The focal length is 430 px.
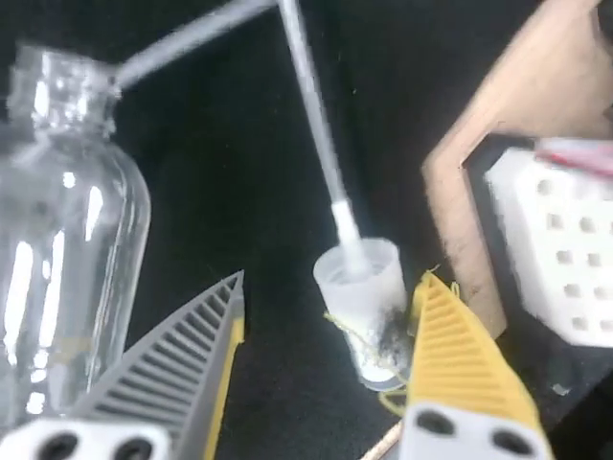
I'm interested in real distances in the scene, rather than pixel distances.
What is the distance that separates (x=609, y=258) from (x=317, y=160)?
82 mm

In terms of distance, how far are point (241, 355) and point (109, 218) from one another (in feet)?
0.196

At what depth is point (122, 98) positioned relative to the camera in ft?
0.399

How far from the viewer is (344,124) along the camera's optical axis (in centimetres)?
12.6

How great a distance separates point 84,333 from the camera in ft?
0.446

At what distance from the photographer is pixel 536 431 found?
72mm

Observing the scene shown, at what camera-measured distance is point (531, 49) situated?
4.83 inches

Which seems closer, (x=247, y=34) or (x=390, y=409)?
(x=247, y=34)

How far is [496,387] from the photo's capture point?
0.274 ft

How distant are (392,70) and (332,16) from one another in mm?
22

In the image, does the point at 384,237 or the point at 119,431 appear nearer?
the point at 119,431

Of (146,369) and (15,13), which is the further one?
(15,13)

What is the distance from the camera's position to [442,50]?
0.122 metres

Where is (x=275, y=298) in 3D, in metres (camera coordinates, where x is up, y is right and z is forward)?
(-0.024, -0.006, 0.138)

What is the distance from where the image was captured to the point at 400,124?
126mm

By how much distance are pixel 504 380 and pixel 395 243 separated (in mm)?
57

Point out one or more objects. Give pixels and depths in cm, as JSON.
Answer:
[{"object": "wooden board", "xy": [536, 91], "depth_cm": 12.5}, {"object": "bottle", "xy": [57, 239], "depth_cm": 12.9}]

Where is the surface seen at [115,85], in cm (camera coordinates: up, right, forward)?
(3.8, -5.0, 12.1)
